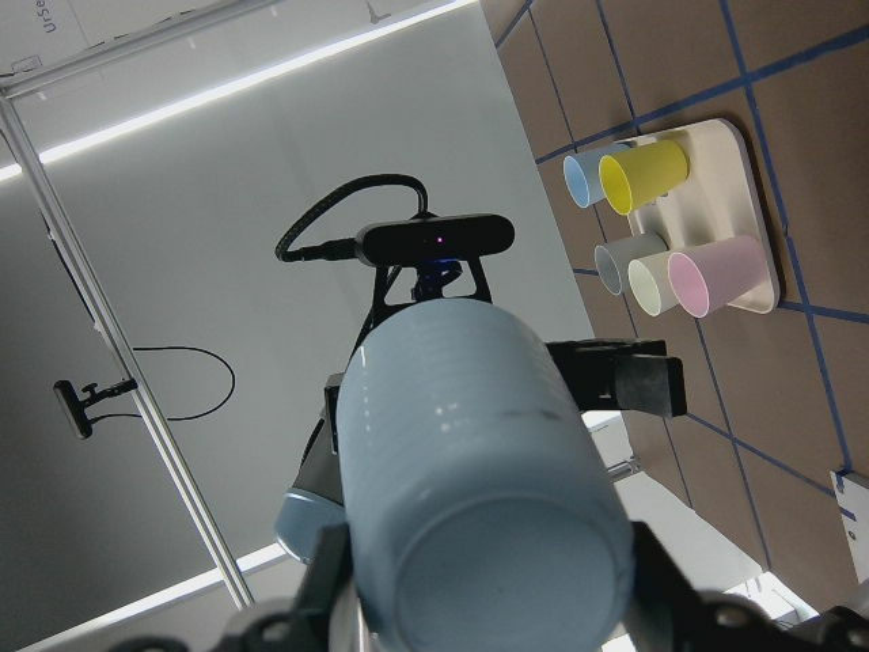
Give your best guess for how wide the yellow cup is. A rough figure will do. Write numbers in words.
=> Seven centimetres
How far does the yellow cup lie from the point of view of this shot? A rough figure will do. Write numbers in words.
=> Seventy-six centimetres
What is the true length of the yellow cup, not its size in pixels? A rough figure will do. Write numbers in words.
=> Ten centimetres
